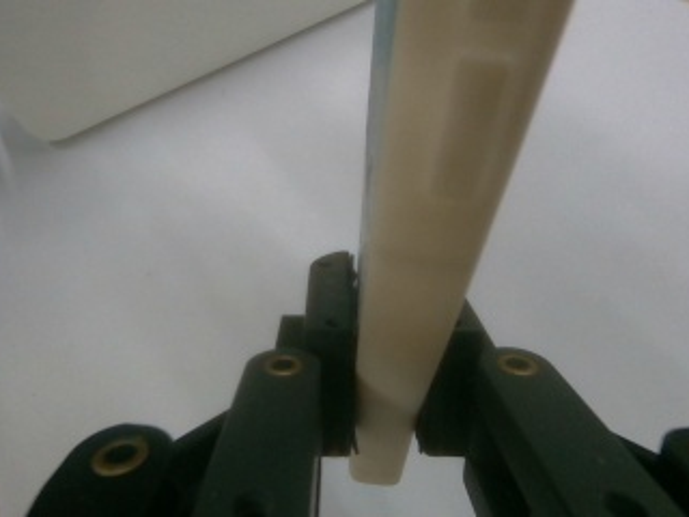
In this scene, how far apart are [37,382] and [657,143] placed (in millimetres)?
304

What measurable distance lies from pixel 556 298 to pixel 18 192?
28.3cm

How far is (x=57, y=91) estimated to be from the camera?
25.4 cm

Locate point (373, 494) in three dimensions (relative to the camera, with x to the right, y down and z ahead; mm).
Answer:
(9, 78, 154)

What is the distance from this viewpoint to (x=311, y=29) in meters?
0.32

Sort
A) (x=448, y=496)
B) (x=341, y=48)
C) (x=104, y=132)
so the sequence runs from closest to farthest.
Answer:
(x=448, y=496), (x=104, y=132), (x=341, y=48)

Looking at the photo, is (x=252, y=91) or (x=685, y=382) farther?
(x=252, y=91)

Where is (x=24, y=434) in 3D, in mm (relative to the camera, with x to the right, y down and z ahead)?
(-124, 68, 177)

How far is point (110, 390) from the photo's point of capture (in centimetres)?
18.4

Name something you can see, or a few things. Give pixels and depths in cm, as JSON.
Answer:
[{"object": "edge-on case", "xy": [448, 203], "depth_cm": 5.3}]

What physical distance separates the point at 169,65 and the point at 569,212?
0.24 metres

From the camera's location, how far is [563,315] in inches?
7.27

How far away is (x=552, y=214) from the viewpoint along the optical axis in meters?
0.21

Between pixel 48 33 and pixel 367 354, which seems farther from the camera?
pixel 48 33

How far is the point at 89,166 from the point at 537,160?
0.24 meters

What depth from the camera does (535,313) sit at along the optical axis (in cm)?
18.7

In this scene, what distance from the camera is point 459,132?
0.05 m

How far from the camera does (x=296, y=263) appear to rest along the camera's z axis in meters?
0.21
